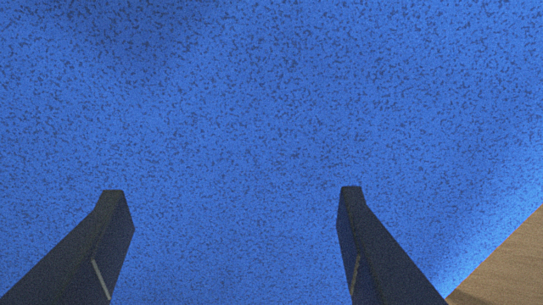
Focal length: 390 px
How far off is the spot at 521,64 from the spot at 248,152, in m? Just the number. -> 0.143
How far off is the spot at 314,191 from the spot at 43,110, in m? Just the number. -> 0.154
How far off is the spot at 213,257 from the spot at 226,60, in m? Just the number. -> 0.152
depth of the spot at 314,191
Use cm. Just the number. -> 23.4
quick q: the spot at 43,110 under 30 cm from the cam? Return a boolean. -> true
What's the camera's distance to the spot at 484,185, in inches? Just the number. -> 9.2
